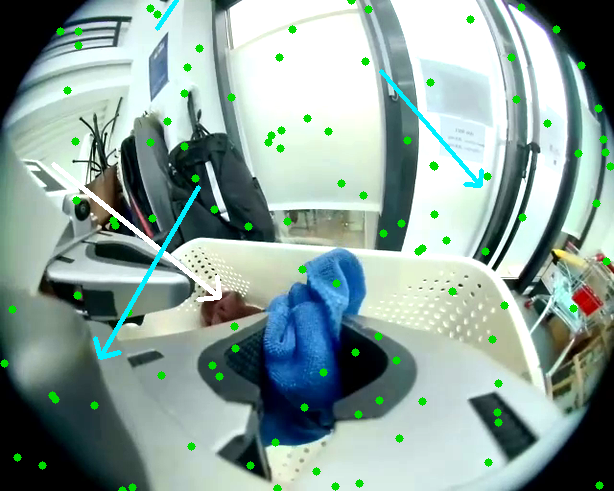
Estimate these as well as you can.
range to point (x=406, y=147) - 53.7 cm
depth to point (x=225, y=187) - 42.0 cm
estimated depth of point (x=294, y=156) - 81.1 cm
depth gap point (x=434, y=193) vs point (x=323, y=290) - 52.3 cm
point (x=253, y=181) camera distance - 48.6 cm
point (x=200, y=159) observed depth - 42.4 cm
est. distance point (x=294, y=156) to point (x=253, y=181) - 46.3 cm
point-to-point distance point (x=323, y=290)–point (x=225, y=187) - 47.4 cm
